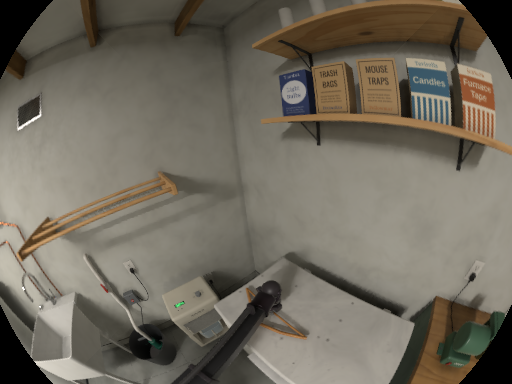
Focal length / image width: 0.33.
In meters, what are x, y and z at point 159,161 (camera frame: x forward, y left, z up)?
(0.945, 0.618, 0.195)

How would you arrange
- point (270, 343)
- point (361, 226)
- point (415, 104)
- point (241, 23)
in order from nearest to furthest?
point (415, 104)
point (270, 343)
point (361, 226)
point (241, 23)

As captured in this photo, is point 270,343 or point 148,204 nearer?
point 270,343

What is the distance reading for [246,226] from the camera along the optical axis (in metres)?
1.57

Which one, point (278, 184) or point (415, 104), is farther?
point (278, 184)

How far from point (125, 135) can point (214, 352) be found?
1.11 meters

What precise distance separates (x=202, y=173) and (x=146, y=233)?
59.5 cm

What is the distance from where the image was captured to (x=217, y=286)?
59.17 inches

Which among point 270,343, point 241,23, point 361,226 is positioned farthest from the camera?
point 241,23

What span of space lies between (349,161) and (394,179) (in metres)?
0.22

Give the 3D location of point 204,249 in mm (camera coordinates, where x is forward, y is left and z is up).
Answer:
(1318, 434, -484)

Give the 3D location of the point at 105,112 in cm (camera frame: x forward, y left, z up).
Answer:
(62.7, 88.4, 46.7)

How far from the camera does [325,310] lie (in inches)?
23.80

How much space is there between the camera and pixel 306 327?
1.786ft

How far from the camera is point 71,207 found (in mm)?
581

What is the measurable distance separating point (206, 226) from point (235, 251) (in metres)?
0.45

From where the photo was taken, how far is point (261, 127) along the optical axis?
1.02 metres

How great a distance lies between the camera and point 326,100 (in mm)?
488

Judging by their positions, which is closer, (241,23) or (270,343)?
(270,343)

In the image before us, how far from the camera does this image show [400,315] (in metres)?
0.55

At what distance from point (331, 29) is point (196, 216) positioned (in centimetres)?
134.6

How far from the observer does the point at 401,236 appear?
1.775 feet

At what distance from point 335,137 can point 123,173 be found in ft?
3.89
